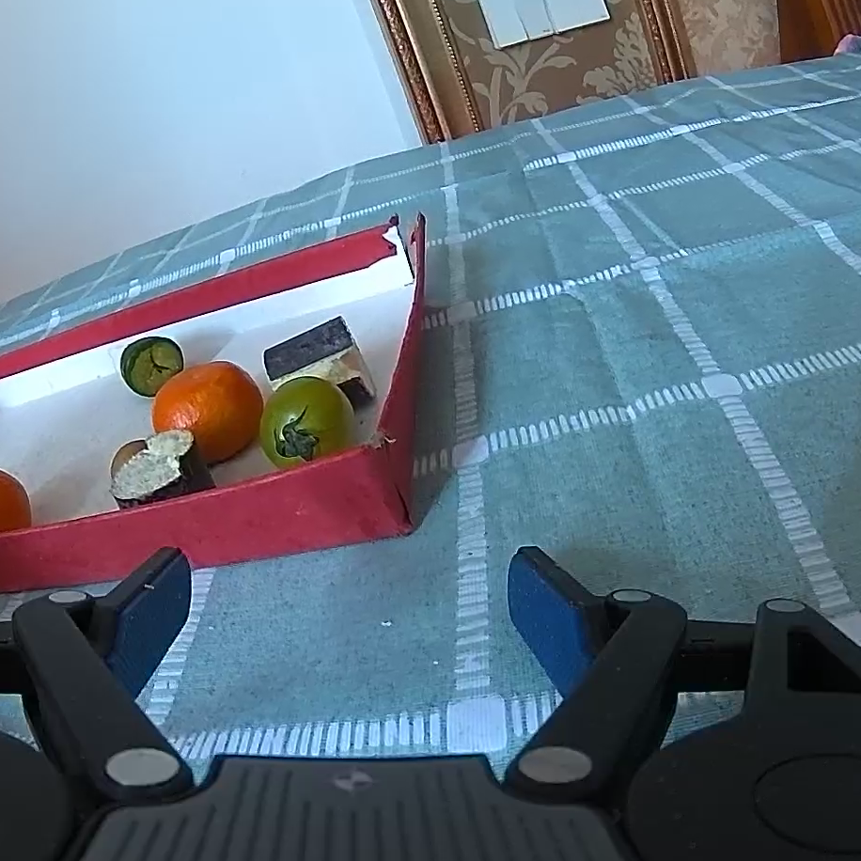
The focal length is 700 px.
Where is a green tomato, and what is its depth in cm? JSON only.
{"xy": [306, 422], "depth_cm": 22.8}
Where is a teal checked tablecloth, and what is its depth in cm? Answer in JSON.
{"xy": [734, 378], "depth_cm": 20.6}
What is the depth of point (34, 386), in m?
0.410
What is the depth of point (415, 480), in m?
0.224
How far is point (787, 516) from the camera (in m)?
0.153
